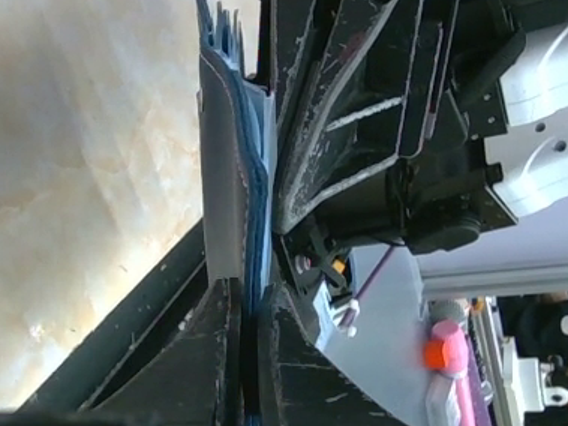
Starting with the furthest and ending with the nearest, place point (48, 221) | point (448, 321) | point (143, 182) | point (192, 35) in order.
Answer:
point (448, 321), point (192, 35), point (143, 182), point (48, 221)

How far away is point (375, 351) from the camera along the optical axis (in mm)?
642

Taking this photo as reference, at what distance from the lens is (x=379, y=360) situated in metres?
0.653

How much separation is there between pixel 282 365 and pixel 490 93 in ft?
0.955

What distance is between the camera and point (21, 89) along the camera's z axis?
9.73 inches

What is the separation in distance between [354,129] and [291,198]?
58 mm

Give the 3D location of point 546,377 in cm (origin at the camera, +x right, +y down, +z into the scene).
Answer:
(58.2, 36.6, 146.8)

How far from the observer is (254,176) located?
13.3cm

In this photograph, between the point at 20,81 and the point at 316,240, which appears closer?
the point at 20,81

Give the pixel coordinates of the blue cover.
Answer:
(233,158)

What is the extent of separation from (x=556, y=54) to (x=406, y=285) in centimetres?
50.3

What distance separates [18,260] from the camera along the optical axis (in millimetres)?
235

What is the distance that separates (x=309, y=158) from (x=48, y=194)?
0.119 meters

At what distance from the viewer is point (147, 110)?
32.9cm

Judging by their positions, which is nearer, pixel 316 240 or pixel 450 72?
pixel 450 72

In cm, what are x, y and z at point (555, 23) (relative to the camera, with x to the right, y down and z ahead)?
(13.1, -9.2, 32.2)

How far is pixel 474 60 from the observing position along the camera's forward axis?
335mm

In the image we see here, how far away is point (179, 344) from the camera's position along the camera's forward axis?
0.102 meters
